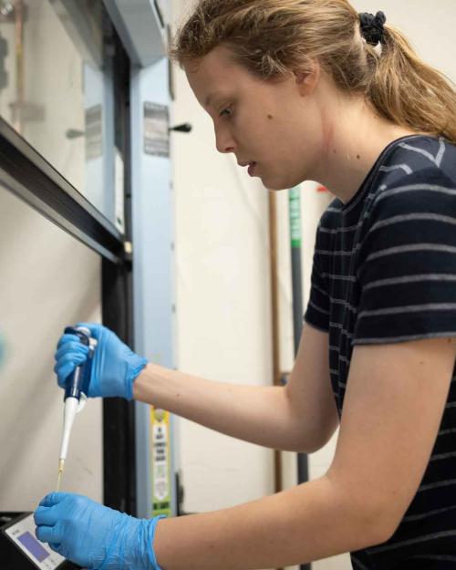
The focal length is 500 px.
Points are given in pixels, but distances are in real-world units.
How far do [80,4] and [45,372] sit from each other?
2.49 ft

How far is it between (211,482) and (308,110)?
131 cm

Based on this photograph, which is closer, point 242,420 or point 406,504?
point 406,504

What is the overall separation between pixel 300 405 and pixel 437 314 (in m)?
0.44

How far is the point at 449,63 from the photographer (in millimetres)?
1785

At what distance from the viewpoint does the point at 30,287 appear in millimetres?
1085

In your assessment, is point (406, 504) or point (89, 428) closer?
point (406, 504)

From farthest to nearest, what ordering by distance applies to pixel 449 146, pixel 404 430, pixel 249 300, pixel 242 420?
pixel 249 300 > pixel 242 420 > pixel 449 146 > pixel 404 430

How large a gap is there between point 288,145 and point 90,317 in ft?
2.29

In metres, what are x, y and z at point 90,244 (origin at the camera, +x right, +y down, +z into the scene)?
(-0.27, -0.08, 0.99)

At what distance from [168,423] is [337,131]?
0.86 m

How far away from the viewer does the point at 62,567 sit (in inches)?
31.9

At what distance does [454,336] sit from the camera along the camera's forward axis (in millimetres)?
525

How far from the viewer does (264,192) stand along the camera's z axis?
1.72 m

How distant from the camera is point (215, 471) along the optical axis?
1637 mm

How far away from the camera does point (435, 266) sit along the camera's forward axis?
53 cm

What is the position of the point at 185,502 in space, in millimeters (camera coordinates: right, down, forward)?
(-137, 700, 1624)

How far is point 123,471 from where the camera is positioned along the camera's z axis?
119cm

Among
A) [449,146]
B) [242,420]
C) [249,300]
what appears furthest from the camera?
[249,300]

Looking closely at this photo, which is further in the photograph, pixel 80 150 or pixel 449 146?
pixel 80 150

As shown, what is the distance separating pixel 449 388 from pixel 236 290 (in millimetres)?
1132

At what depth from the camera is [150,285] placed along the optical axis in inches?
49.5

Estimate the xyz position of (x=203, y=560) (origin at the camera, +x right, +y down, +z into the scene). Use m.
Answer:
(-0.03, 0.32, 0.59)
